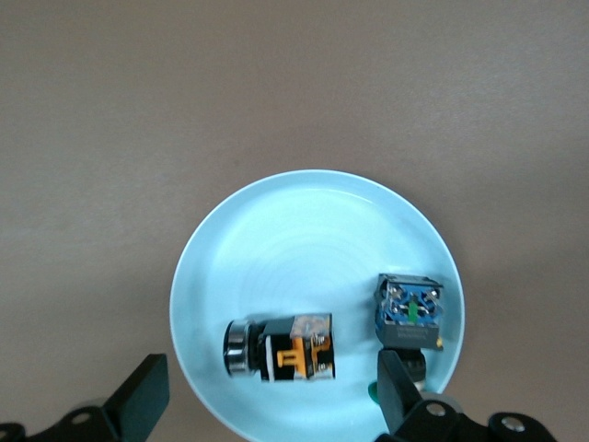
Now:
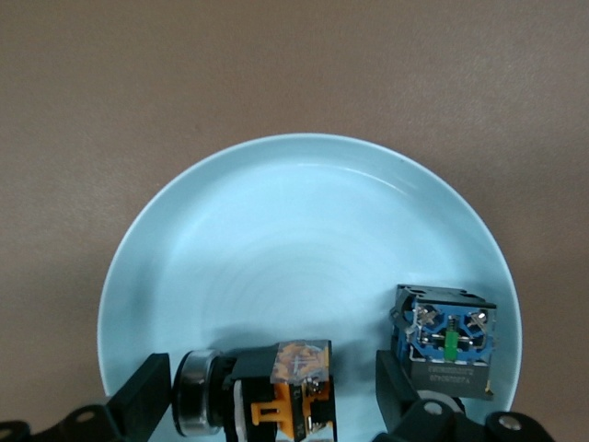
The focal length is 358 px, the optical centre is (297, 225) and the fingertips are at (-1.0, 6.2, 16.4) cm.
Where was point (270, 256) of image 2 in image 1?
[287, 254]
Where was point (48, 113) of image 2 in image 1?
[130, 154]
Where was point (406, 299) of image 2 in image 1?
[382, 282]
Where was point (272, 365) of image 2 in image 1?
[290, 327]
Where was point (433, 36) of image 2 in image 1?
[402, 96]
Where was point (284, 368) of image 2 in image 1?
[299, 330]
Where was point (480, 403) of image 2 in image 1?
[434, 353]
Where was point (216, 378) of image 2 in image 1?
[252, 337]
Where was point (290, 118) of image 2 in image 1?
[300, 156]
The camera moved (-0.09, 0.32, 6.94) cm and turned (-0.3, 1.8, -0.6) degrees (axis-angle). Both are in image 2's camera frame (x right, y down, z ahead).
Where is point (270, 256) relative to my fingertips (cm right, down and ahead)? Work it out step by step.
Match in image 1: (287, 254)
Lens distortion: small
With the camera's turn undone = (287, 254) rotated by (0.3, -1.8, 0.6) degrees = (275, 252)
Shift in x = 275 - 270 = 5 px, too small to triangulate
Estimated depth ≈ 16.9 cm
Right of the camera = (x - centre x) · depth / focal length = (270 - 297) · 16.9 / 358 = -1.3 cm
Down from the camera = (y - centre y) · depth / focal length = (256 - 225) · 16.9 / 358 = 1.5 cm
Offset = (right, down, depth) - fingertips = (-1.3, 1.5, 16.9) - (-1.0, 6.2, 16.4) = (-0.3, -4.7, 0.5) cm
Between the fingers? no
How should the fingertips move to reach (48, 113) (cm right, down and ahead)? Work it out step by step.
Match in image 1: (130, 154)
Lens distortion: small
With the camera's turn undone = (130, 154) rotated by (0.3, -1.8, 0.6) degrees = (117, 149)
Shift in x = 117 - 48 = 69 px
Pixels from centre = 117 - 297 = -180 px
Depth = (focal length · move right - pixels from centre · move ahead) / shift = (358 · (-0.09) - (-180) · 6.94) / 69 = (-32.22 - (-1249.2)) / 69 = 1216.98 / 69 = 17.6 cm
Right of the camera ≈ -12.4 cm
Down from the camera ≈ -5.6 cm
Offset = (right, down, depth) - fingertips = (-12.4, -5.6, 17.6) - (-1.0, 6.2, 16.4) = (-11.4, -11.8, 1.2) cm
Between the fingers? no
